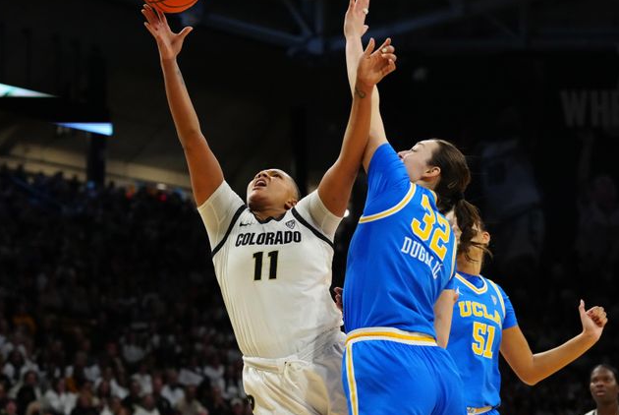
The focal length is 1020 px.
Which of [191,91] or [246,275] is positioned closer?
[246,275]

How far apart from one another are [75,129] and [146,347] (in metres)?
6.77

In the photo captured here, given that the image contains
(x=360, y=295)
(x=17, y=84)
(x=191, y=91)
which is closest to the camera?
(x=360, y=295)

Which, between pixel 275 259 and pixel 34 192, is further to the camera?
pixel 34 192

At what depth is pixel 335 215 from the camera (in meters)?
4.31

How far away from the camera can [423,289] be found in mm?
3805

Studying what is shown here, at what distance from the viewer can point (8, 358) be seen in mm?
14588

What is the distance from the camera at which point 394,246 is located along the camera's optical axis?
3.78 metres

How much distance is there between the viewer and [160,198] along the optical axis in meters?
23.7

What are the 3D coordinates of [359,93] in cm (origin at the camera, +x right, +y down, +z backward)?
(19, -43, -389)

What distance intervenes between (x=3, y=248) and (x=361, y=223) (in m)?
15.1

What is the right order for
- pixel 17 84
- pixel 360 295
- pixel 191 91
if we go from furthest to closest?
1. pixel 191 91
2. pixel 17 84
3. pixel 360 295

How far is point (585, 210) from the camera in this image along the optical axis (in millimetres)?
22606

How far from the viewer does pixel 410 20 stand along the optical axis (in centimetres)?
2325

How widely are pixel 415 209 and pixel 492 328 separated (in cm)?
134

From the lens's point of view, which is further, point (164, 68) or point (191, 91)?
point (191, 91)

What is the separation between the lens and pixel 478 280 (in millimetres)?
5148

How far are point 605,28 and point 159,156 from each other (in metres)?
11.4

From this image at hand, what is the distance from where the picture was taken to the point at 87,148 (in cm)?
2376

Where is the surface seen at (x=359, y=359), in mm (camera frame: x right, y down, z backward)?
(177, 543, -3667)

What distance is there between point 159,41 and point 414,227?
4.76 ft

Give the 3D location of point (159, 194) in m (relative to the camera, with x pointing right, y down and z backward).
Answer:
(-3.59, -0.32, -24.33)

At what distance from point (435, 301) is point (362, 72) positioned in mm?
926
